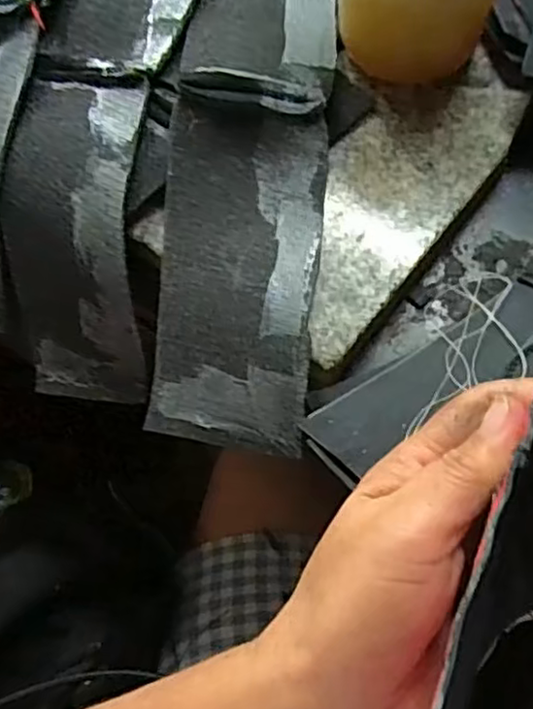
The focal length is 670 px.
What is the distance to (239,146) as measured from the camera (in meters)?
0.327

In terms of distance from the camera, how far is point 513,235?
13.02 inches

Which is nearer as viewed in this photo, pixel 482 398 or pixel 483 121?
pixel 482 398

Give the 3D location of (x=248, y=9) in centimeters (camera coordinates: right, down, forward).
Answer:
(-0.9, -18.2, 36.1)

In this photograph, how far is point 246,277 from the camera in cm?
30.6

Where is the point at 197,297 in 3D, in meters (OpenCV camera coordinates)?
(-0.031, -0.026, 0.304)

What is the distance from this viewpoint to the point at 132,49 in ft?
1.130

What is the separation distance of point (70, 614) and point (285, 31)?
357 millimetres

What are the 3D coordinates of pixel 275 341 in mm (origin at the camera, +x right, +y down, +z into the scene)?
(4, -5, 291)

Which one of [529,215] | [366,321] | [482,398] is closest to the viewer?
[482,398]

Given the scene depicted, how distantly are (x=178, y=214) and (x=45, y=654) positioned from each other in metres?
0.277

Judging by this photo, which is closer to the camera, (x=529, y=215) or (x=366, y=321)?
(x=366, y=321)

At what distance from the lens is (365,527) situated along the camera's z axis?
7.73 inches

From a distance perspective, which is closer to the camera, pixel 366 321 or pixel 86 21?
pixel 366 321

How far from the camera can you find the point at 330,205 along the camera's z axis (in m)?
0.323

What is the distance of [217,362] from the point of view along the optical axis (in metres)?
0.297

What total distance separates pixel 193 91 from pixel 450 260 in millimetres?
148

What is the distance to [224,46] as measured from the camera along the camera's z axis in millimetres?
339

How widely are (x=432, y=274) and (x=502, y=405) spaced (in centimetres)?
13.3

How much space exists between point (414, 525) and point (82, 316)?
20.8cm

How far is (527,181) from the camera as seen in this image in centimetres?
34.6

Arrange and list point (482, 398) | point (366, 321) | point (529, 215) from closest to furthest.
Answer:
point (482, 398), point (366, 321), point (529, 215)

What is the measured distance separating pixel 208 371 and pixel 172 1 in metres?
0.198
